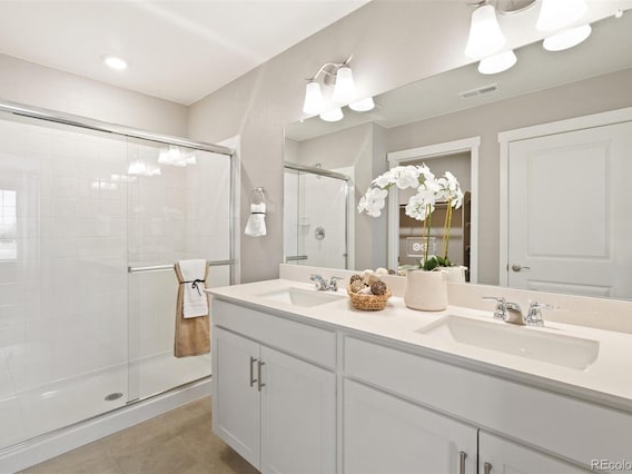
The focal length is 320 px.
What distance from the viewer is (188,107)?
3100mm

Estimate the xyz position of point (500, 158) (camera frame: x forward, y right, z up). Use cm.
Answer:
(132, 74, 32)

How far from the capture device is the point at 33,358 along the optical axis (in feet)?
7.32

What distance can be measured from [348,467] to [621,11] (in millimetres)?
1798

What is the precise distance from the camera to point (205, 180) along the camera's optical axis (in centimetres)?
252

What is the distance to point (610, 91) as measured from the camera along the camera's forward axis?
1103 mm

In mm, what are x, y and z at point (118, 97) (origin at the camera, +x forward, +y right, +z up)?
(2635, -1654, 1169)

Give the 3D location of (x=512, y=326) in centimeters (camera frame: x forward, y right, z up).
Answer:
(110, 66, -30)

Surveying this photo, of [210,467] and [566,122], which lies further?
[210,467]

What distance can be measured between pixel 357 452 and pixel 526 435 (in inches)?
21.3

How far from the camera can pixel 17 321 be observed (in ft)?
7.16

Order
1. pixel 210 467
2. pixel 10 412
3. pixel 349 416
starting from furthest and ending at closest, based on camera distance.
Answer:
1. pixel 10 412
2. pixel 210 467
3. pixel 349 416

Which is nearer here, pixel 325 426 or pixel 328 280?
pixel 325 426

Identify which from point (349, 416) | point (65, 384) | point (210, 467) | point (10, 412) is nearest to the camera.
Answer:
point (349, 416)

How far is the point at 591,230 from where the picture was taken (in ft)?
3.69

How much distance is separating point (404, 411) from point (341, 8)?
1.94 meters

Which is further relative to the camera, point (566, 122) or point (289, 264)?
point (289, 264)

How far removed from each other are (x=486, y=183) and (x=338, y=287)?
912mm

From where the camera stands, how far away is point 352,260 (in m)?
1.81

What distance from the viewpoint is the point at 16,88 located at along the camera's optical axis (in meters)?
2.16

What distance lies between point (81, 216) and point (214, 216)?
38.9 inches

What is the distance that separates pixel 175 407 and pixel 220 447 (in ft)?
1.92

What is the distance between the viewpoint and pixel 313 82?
193 cm
